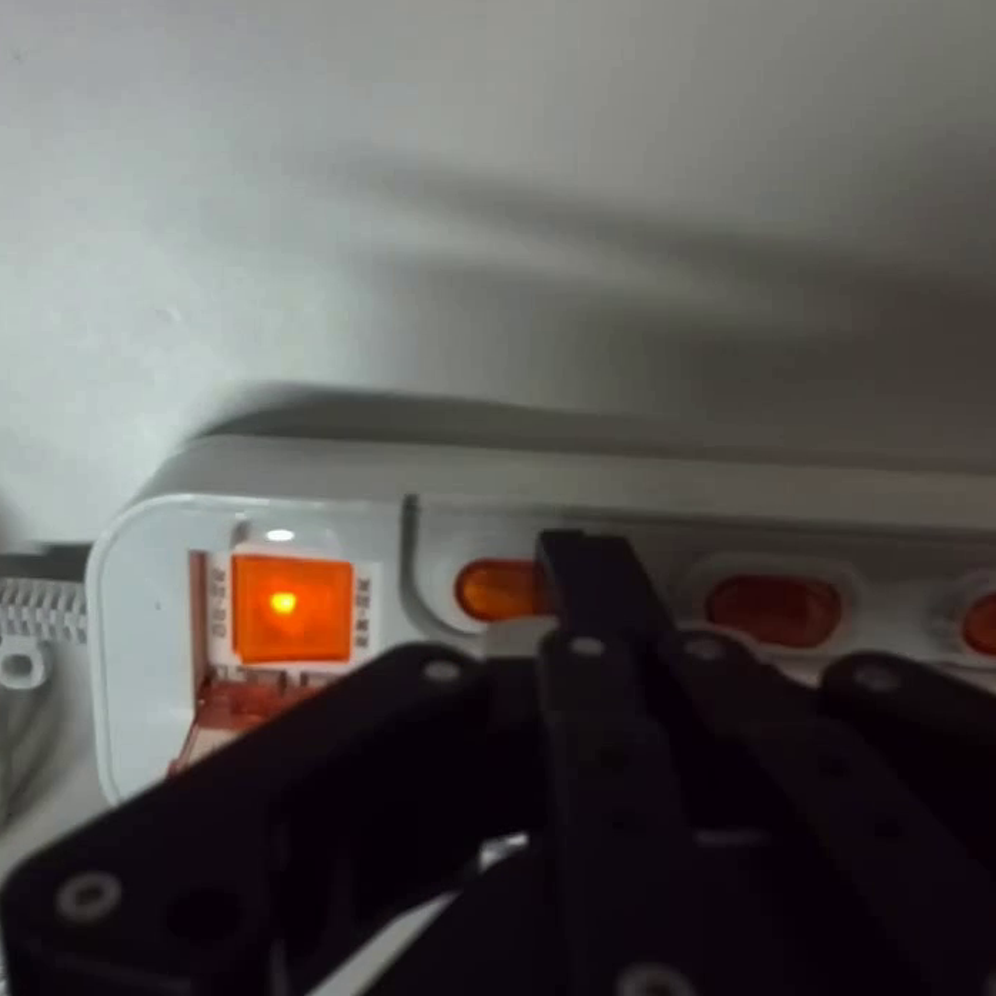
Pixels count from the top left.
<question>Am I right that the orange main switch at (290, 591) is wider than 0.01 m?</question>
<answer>yep</answer>
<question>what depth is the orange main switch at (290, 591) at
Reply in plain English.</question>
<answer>Depth: 0.178 m.</answer>
